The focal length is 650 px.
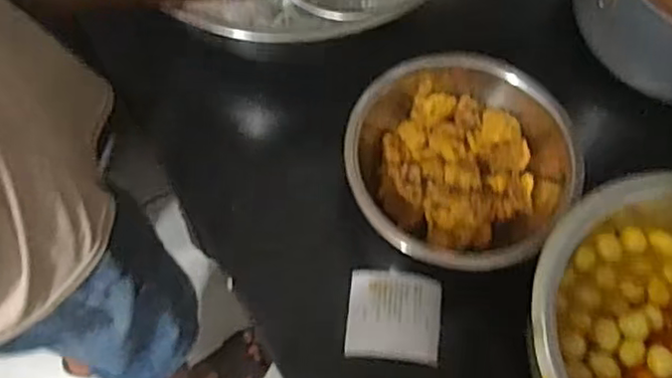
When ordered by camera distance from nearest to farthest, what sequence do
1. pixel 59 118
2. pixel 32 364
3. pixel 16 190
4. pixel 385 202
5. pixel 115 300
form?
pixel 16 190 → pixel 59 118 → pixel 385 202 → pixel 115 300 → pixel 32 364

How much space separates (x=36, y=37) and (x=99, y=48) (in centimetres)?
19.6

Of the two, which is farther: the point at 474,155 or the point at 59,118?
the point at 474,155

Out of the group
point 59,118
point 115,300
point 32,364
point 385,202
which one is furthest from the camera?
point 32,364

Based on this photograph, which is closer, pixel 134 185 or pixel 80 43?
pixel 80 43

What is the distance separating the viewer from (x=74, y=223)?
59.8cm

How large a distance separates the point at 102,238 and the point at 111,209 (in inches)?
1.17

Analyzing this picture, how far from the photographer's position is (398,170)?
2.151 ft

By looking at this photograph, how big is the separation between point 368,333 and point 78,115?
34.6 cm

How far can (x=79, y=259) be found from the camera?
2.039ft

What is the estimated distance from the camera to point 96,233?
62.9cm

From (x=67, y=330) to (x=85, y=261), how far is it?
0.423ft

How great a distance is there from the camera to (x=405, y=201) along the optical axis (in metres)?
0.642

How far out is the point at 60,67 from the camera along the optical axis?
0.605 m

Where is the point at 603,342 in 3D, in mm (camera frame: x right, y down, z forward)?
(238, 136, 572)

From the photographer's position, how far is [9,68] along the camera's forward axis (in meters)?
0.531

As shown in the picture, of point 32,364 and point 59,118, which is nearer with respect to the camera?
point 59,118

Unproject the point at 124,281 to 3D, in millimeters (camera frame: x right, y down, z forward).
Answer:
(-229, 100, 699)

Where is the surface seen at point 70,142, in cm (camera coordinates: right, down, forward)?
(-24.3, -4.2, 59.0)

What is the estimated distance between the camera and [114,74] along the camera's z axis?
79.5cm

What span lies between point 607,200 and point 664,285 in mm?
125

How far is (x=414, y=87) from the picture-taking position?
692mm

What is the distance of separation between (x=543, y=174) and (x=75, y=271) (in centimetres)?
48.2
